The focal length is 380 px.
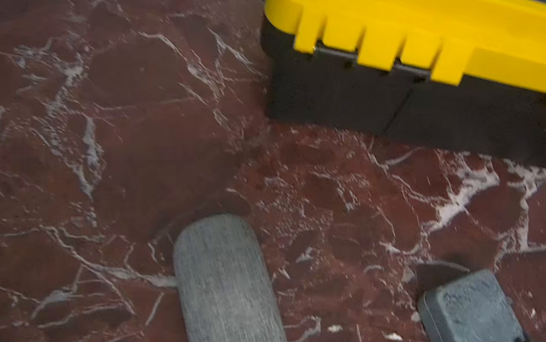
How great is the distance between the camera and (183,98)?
37.0cm

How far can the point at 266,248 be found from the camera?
1.072ft

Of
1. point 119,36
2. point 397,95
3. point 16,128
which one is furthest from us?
point 119,36

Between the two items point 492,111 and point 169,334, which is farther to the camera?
point 492,111

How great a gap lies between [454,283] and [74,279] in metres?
0.286

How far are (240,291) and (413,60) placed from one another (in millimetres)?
188

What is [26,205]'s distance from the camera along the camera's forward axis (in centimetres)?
31.4

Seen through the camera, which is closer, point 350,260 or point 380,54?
point 380,54

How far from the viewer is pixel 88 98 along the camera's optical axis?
13.99 inches

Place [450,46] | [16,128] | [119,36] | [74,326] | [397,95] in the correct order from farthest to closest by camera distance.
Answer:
[119,36], [16,128], [397,95], [74,326], [450,46]

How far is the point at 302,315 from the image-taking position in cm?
31.1

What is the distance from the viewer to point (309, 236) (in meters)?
0.336

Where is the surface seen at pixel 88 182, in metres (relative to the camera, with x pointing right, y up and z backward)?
(-0.142, -0.007, -0.327)

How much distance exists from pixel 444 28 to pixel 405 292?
0.207 metres

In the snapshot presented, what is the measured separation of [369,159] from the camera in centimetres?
37.6

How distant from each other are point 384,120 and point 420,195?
8.1 centimetres

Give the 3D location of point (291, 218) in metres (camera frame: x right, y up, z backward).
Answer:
(0.019, -0.038, -0.340)

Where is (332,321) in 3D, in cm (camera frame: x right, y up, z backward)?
(4.9, -11.0, -31.2)

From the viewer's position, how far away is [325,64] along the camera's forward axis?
260 mm

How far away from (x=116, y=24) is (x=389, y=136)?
0.290 m

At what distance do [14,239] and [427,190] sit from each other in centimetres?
34.3

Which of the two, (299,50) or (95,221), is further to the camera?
(95,221)

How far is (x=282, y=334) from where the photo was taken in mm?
272
